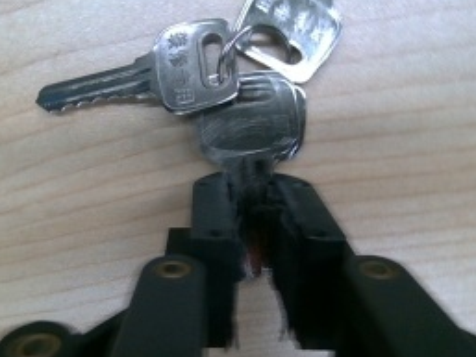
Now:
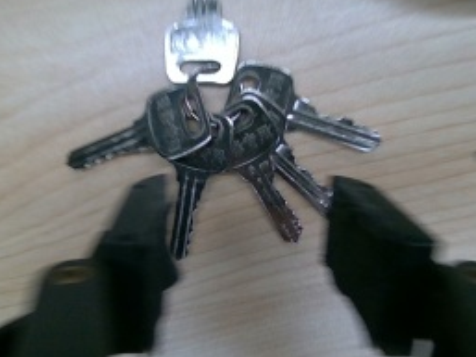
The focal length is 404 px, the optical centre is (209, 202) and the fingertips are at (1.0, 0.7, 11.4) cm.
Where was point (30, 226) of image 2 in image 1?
out of view
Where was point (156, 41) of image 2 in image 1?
out of view
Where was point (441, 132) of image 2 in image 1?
out of view
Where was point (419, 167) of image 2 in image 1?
[448, 171]
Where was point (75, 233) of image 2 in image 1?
[4, 210]
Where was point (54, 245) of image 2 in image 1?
out of view
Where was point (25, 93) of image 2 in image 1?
out of view
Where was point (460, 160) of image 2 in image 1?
out of view
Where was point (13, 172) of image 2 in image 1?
out of view
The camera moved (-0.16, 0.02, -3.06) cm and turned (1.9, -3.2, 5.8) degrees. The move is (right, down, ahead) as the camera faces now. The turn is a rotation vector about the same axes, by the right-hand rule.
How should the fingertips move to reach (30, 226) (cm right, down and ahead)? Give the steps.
Same point in image 1: out of view, so can't triangulate
Depth: about 14.4 cm
Right of the camera = (x - centre x) * depth / focal length = (30 - 209) * 14.4 / 404 = -6.4 cm
Down from the camera = (y - centre y) * depth / focal length = (226 - 202) * 14.4 / 404 = 0.9 cm
From the fingertips = (right, down, depth) - fingertips = (-6.4, 0.9, 14.4) - (1.0, 0.7, 11.4) = (-7.4, 0.2, 3.0) cm
Between the fingers? no
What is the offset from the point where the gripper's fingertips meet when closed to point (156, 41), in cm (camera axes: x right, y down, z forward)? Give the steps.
Same point in image 1: out of view, so can't triangulate
Depth: about 13.1 cm
Right of the camera = (x - centre x) * depth / focal length = (156 - 209) * 13.1 / 404 = -1.7 cm
Down from the camera = (y - centre y) * depth / focal length = (41 - 202) * 13.1 / 404 = -5.2 cm
From the fingertips = (right, down, depth) - fingertips = (-1.7, -5.2, 13.1) - (1.0, 0.7, 11.4) = (-2.7, -5.9, 1.7) cm
Between the fingers? no
